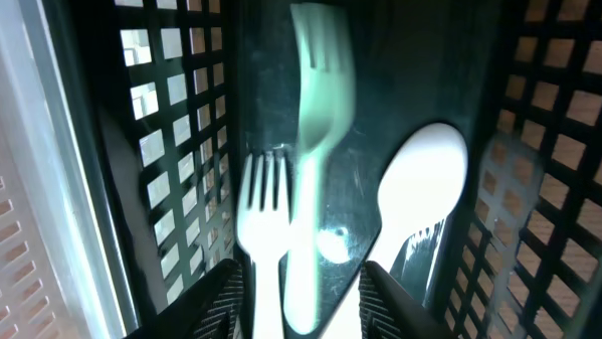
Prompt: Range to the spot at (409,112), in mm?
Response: 138 mm

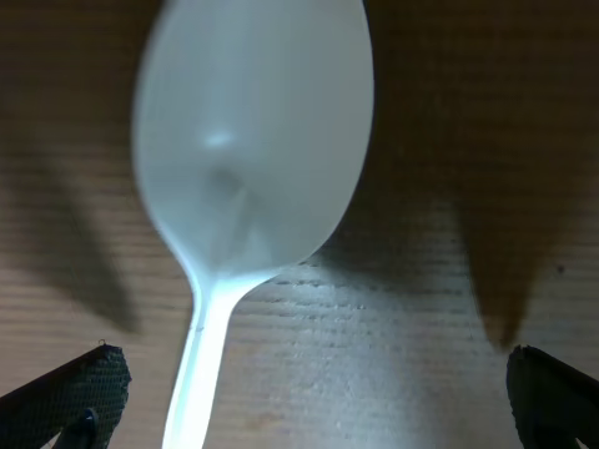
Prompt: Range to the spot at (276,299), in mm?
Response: 96 mm

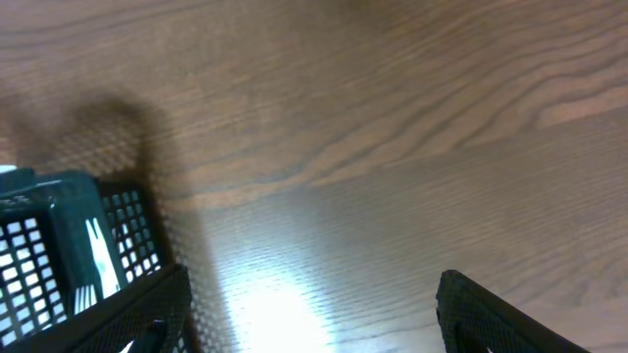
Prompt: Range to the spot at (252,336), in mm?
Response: 325 mm

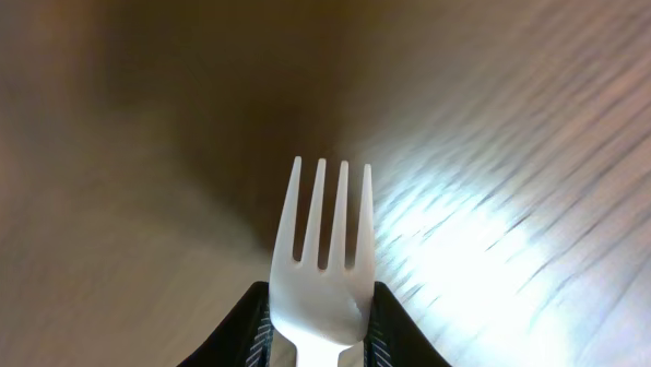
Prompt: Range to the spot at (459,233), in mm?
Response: 99 mm

